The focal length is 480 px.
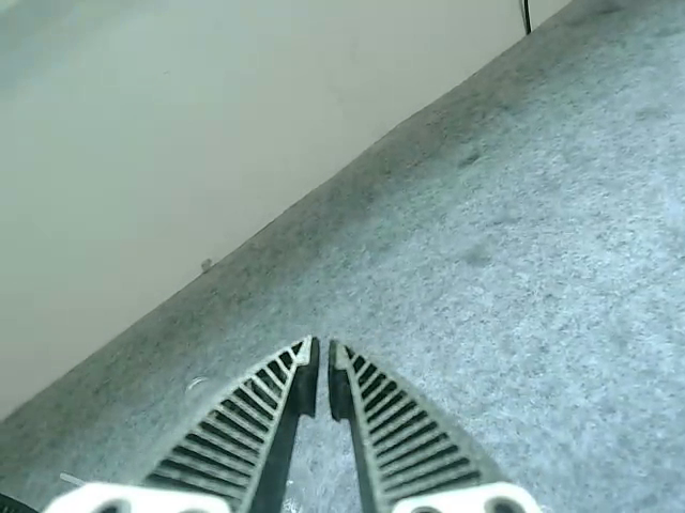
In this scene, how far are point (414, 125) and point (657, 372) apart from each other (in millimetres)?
318

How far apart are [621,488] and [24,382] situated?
18.21 inches

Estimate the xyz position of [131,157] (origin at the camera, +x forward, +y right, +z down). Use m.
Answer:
(0.389, -0.179, -0.080)

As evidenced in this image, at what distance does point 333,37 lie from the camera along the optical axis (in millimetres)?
413

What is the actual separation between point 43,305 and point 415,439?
0.417m

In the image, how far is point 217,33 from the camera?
378 mm

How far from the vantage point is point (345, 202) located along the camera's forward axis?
0.407 metres

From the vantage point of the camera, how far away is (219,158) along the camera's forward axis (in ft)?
1.363

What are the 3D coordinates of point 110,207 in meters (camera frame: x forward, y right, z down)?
(0.398, -0.200, -0.041)

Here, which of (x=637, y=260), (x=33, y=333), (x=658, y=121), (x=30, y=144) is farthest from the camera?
(x=33, y=333)

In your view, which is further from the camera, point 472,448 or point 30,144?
point 30,144

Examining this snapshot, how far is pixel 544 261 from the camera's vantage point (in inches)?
10.06

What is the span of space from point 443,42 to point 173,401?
15.13 inches

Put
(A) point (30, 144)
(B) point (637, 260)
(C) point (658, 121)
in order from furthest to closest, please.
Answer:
(A) point (30, 144) → (C) point (658, 121) → (B) point (637, 260)

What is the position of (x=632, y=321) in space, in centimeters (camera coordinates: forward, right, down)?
(20.7, 11.9, 2.7)

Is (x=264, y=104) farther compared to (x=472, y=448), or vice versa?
(x=264, y=104)

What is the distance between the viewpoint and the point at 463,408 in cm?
21.5

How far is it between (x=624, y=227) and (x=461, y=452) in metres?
0.205

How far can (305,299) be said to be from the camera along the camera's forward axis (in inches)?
13.23

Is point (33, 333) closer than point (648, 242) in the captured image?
No

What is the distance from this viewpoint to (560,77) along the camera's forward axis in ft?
1.272

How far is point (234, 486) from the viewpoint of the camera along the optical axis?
0.080 m

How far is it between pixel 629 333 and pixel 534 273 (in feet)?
0.194
